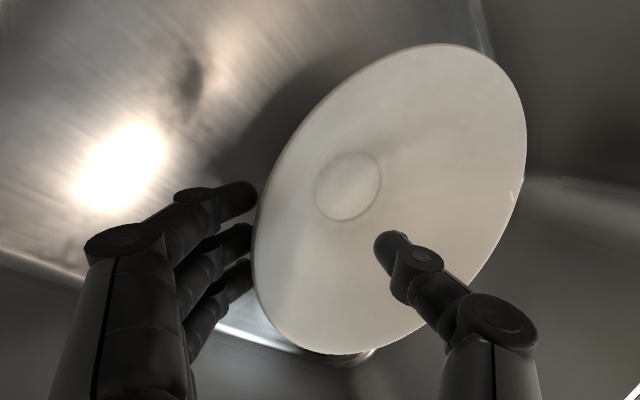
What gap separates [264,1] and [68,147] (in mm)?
136

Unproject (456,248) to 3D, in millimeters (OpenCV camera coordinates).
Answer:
(111, 39, 207)

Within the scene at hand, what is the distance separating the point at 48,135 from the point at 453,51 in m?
0.205

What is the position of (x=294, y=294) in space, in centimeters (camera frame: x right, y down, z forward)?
(-1.5, 5.7, 15.4)

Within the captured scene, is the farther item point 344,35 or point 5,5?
point 344,35

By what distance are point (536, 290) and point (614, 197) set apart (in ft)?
0.397

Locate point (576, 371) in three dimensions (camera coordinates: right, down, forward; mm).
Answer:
(231, 154, 230)

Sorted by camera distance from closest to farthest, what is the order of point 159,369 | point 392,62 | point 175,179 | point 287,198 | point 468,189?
point 159,369 → point 392,62 → point 287,198 → point 175,179 → point 468,189

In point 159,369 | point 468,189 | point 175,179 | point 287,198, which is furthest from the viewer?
point 468,189

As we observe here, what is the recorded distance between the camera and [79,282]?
0.165 meters

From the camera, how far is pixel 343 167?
0.670ft

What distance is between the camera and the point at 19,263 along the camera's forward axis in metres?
0.148

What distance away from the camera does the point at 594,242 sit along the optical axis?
0.268 meters

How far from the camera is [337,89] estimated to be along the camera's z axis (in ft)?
0.319

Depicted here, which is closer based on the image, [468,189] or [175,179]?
[175,179]

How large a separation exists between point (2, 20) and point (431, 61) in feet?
0.631

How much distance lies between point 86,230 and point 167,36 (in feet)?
0.409

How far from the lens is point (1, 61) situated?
0.385 ft

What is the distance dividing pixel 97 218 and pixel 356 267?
0.180 metres

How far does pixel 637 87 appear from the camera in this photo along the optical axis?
179 millimetres

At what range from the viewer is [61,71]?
12.6cm

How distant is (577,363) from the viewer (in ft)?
0.761

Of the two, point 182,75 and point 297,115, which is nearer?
point 182,75
